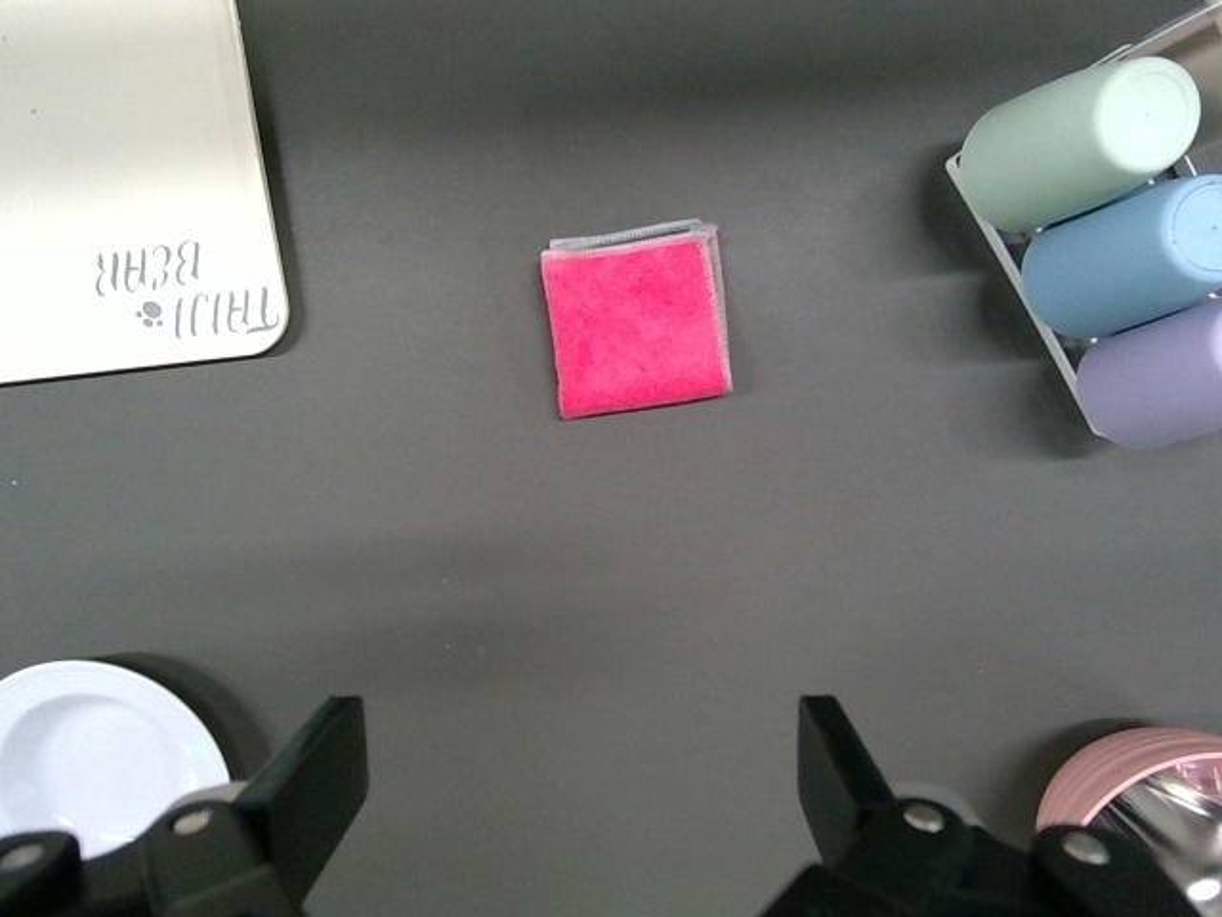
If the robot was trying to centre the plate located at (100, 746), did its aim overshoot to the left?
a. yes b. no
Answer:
b
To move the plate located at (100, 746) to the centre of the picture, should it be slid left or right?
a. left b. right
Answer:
b
